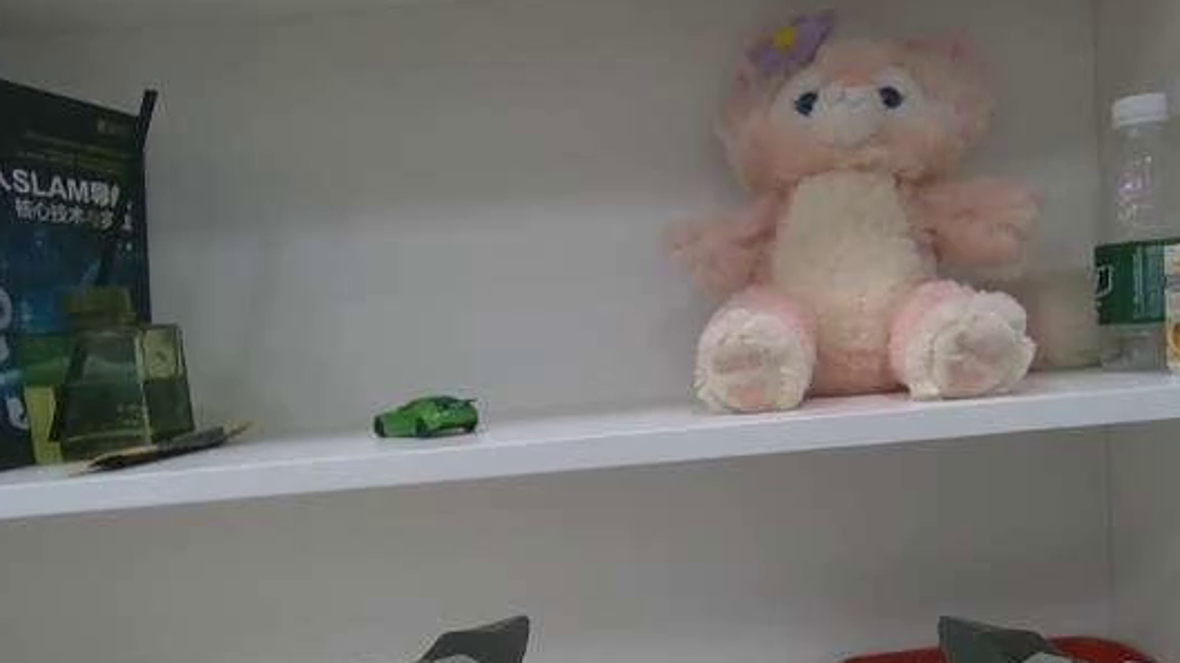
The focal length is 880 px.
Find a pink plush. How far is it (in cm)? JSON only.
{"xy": [848, 135], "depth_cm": 58.1}
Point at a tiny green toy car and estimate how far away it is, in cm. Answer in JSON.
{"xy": [427, 418], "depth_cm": 54.1}
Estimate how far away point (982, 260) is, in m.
0.583
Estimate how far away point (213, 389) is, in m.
0.718
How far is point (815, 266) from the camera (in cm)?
57.7
